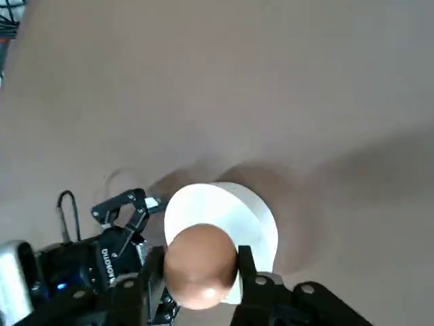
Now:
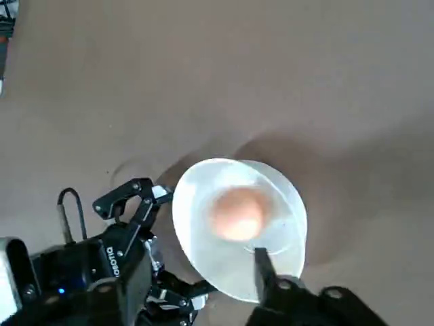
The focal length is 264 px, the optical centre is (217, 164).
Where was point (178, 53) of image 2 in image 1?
[173, 80]
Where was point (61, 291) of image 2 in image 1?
[60, 286]
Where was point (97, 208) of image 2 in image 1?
[96, 214]
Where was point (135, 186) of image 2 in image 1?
[130, 196]
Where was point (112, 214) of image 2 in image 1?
[108, 219]
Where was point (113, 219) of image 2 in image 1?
[109, 224]
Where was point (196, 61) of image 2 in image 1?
[189, 90]
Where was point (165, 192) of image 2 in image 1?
[156, 203]
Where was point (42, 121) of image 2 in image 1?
[40, 123]
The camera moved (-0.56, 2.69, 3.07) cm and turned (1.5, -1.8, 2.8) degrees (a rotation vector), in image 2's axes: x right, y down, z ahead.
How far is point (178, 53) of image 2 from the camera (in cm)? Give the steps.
In image 1: (173, 80)
Lens distortion: small
With the camera's turn undone = (173, 80) rotated by (-1.5, 1.8, -2.8) degrees = (178, 90)
Shift in y = 90 - 53 = 37 px
Pixels from centre = 90 - 164 = -74 px
Depth = (focal length × move down - pixels from centre × move ahead) / shift = (264 × 2.69 - (-74) × 3.07) / 37 = (710.16 - (-227.18)) / 37 = 937.34 / 37 = 25.3 cm
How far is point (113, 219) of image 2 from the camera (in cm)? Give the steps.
In image 1: (109, 224)
Lens distortion: small
With the camera's turn undone = (109, 224) rotated by (-1.5, 1.8, -2.8) degrees = (121, 236)
Shift in y = 236 - 219 = 17 px
Pixels from centre = 236 - 164 = 72 px
Depth = (focal length × move down - pixels from centre × move ahead) / shift = (264 × 2.69 - 72 × 3.07) / 17 = (710.16 - 221.04) / 17 = 489.12 / 17 = 28.8 cm
